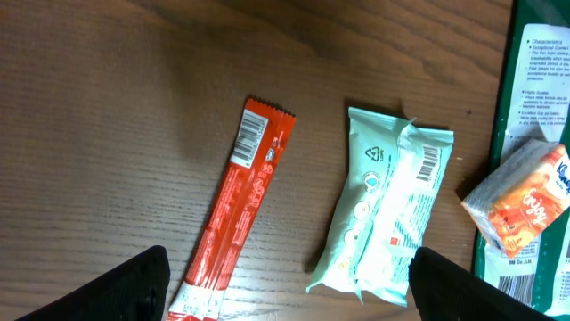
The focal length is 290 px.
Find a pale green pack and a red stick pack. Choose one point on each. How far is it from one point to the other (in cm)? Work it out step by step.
Pale green pack: pixel (401, 152), depth ≈ 18.4 cm
Red stick pack: pixel (268, 121), depth ≈ 18.1 cm
Gap in the image plane ≈ 8.6 cm
Depth gap = 18.4 - 18.1 = 0.3 cm
Total distance = √(gap in the image plane² + depth gap²) = √(8.6² + 0.3²) = 8.6 cm
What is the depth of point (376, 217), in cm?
18.9
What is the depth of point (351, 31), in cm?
18.8
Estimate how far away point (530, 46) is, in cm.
20.6
